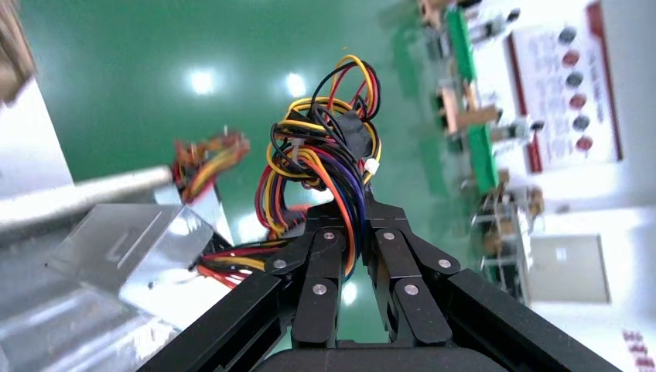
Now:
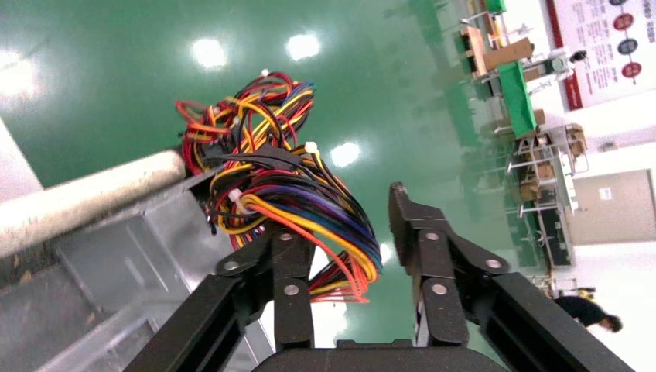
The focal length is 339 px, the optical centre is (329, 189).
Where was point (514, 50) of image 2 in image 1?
[481, 114]
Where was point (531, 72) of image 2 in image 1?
[496, 135]
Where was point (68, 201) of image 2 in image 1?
[109, 183]
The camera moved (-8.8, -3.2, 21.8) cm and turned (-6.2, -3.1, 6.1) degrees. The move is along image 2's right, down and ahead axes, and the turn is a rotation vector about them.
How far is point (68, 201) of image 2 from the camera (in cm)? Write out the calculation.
Match in image 1: (109, 183)
Lens distortion: small
With the camera's turn undone = (109, 183) rotated by (6.2, 3.1, -6.1) degrees = (132, 169)
Parallax in x = 132 - 68 = 64 px
Pixels from centre = 132 - 329 = -197 px
Depth = (focal length * move right - pixels from centre * move ahead) / parallax = (339 * (-8.8) - (-197) * 21.8) / 64 = (-2983.2 - (-4294.6)) / 64 = 1311.4 / 64 = 20.5 cm
